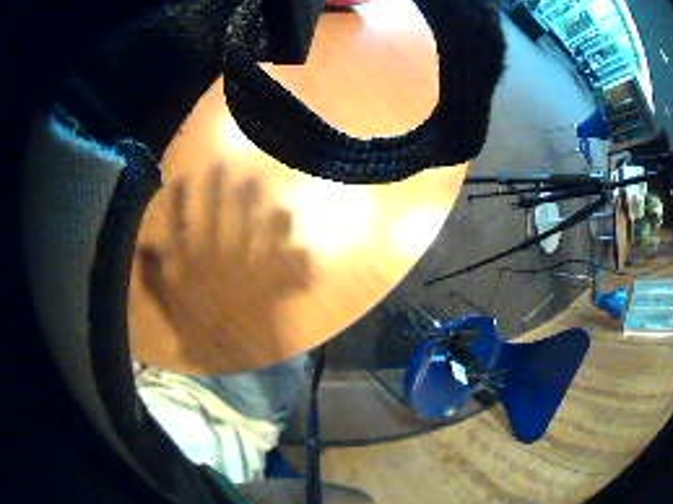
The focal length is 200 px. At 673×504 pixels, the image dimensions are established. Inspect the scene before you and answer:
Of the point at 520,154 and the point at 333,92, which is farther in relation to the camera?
the point at 520,154

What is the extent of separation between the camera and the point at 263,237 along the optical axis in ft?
0.647

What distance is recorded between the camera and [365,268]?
0.717 feet

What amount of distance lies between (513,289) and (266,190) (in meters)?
1.630

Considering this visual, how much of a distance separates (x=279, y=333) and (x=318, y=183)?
16.8 cm

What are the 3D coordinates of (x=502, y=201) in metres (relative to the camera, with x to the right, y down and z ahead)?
(1.085, -0.320, 0.968)

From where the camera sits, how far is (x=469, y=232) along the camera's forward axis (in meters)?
0.968

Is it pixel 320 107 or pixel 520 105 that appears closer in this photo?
pixel 320 107

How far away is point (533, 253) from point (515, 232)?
0.346 metres

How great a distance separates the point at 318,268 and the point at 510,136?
1.682 meters

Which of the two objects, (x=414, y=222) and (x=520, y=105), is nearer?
(x=414, y=222)

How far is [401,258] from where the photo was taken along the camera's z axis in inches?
8.90

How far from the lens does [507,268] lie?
1.028m

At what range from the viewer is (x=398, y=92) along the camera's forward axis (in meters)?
0.209

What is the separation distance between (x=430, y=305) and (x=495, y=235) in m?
0.630

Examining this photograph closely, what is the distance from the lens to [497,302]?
104.8 centimetres

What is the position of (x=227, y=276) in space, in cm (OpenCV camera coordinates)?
(-11.4, 2.7, 19.4)

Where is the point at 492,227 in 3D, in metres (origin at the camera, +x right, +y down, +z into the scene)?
(0.968, -0.139, 0.976)

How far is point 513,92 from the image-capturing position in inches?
34.10

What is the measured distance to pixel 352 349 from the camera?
96.6 cm

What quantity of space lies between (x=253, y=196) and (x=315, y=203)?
66mm
